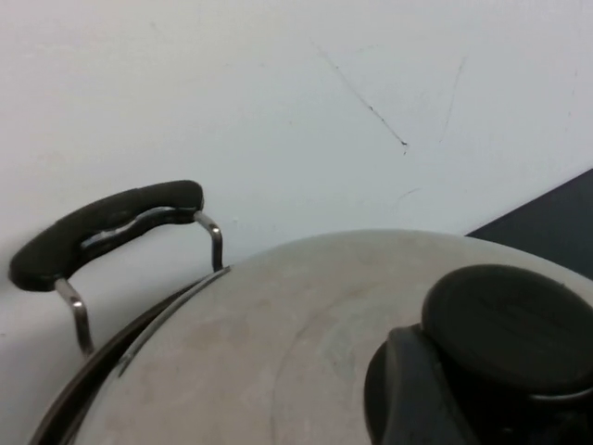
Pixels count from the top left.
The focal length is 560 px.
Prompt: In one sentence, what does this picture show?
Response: It shows a close-up of a metal pot with a lid, with black fittings, against a pale, scuffed background.

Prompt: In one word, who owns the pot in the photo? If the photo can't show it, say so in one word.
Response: Unknown

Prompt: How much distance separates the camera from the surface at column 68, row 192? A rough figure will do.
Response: 0.23 metres

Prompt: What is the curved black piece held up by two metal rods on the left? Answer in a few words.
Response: A pot's side handle

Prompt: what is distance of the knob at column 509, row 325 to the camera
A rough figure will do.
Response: 0.11 metres

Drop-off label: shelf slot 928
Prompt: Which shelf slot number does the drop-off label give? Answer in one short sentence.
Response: The label gives shelf slot 928.

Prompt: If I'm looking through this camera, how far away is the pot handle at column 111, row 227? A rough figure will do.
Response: 0.22 metres

